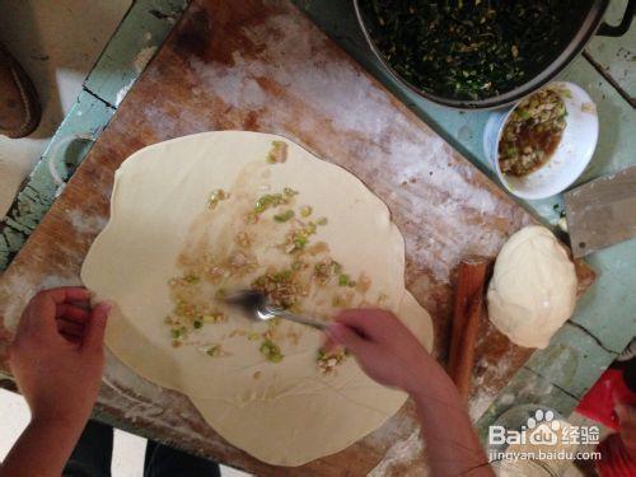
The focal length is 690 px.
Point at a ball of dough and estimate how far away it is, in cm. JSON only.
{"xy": [532, 288], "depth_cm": 78.9}
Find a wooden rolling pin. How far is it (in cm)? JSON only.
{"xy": [467, 321], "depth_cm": 81.4}
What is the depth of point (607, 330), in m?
0.92
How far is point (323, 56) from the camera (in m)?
0.75
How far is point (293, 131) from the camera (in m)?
0.76
